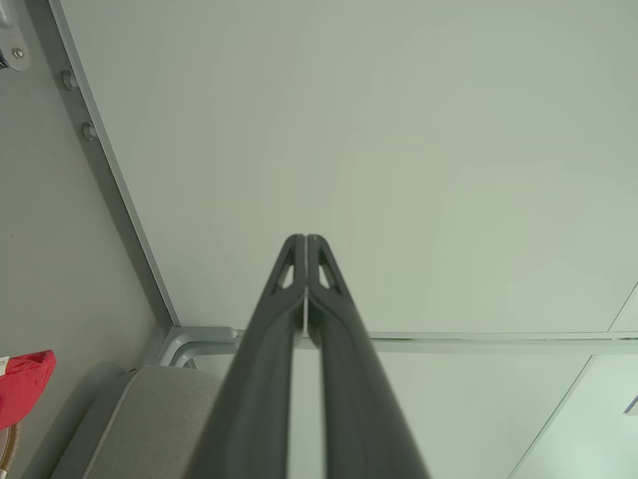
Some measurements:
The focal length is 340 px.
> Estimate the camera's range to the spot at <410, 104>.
57.3 centimeters
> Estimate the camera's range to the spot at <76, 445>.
56.8 centimeters
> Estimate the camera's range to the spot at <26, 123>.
51.8 centimeters
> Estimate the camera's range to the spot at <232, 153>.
63.5 centimeters
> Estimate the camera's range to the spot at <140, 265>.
87.3 centimeters
